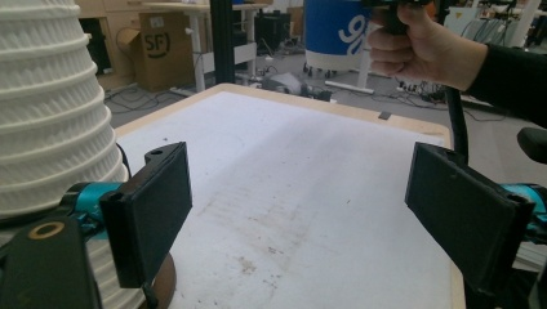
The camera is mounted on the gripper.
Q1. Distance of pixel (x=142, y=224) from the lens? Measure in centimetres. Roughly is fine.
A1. 7 cm

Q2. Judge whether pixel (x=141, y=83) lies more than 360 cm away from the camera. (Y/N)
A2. N

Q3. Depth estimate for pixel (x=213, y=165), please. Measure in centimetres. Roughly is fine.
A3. 41 cm

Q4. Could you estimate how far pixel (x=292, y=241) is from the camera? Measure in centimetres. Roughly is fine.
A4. 29 cm

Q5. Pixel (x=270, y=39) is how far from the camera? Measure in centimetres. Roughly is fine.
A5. 430 cm

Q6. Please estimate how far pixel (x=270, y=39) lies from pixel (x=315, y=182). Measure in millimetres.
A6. 4310 mm

